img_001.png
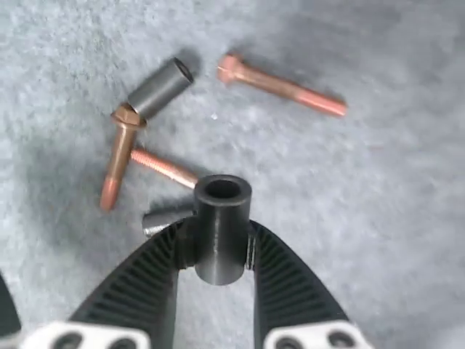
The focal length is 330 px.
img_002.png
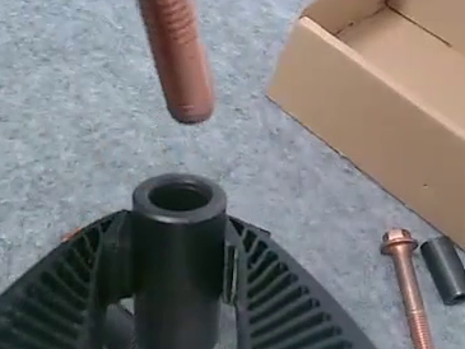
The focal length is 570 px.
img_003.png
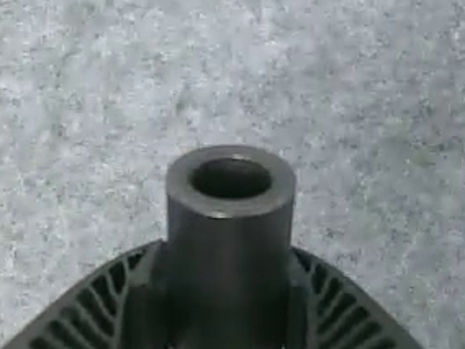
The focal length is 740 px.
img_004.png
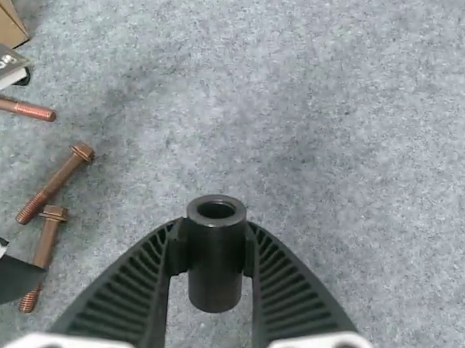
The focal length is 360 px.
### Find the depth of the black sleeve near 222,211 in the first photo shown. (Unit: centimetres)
about 10cm

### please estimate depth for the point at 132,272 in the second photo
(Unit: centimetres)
about 12cm

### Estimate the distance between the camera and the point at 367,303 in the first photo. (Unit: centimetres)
about 24cm

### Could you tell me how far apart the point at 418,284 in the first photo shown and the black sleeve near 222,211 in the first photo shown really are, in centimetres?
about 20cm

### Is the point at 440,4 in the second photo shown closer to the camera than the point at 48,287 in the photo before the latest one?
no

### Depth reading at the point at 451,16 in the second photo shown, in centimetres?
about 47cm

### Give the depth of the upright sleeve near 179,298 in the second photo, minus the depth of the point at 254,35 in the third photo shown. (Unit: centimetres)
-20cm

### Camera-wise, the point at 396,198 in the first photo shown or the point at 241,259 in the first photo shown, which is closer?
the point at 241,259 in the first photo shown

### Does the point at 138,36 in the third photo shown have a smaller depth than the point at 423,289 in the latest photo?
no

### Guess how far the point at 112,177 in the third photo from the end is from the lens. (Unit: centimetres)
about 32cm

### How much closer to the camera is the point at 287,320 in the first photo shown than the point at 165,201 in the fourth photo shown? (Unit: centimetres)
20cm

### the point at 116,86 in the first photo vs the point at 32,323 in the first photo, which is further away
the point at 32,323 in the first photo

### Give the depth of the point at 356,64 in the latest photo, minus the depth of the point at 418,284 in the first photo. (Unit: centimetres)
7cm

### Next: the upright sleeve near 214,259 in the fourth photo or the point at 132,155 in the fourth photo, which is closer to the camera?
the upright sleeve near 214,259 in the fourth photo

